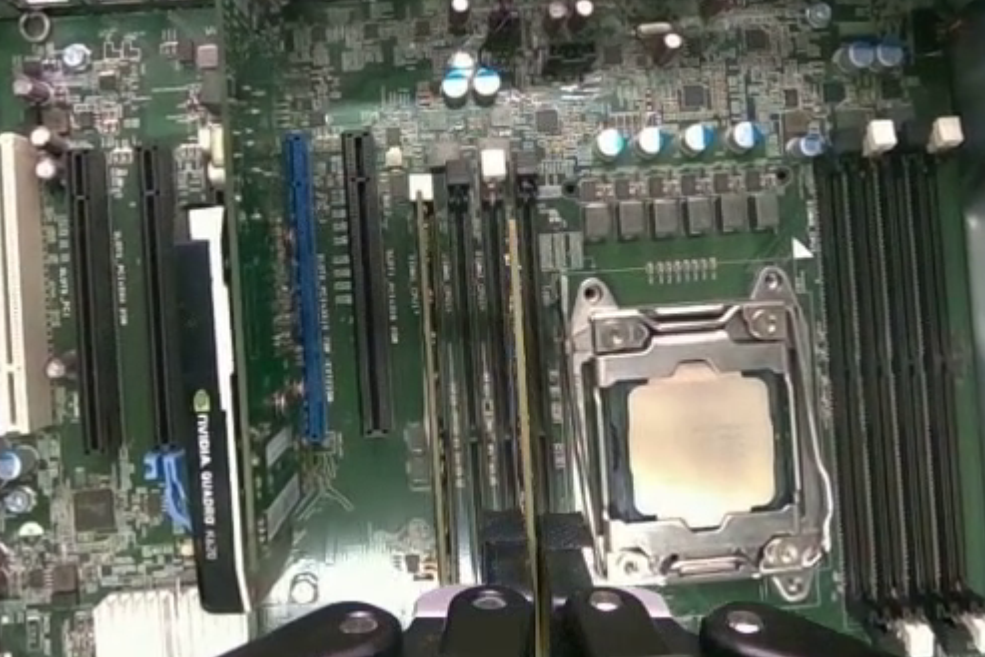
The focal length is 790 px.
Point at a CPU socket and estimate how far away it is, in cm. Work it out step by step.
Pixel: (700, 474)
Endpoints: (690, 303), (708, 580)
Size in pixels = √((708 − 690)² + (580 − 303)²) = 278 px
Physical size ≈ 8.4 cm
Depth = focal length × physical size ÷ size in pixels = 790 × 8.4 ÷ 278 = 23.9 cm
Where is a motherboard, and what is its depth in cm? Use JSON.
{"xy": [416, 274], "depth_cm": 24.1}
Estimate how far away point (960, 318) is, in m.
0.25
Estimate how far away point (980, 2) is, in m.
0.23
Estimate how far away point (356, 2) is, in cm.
24.4
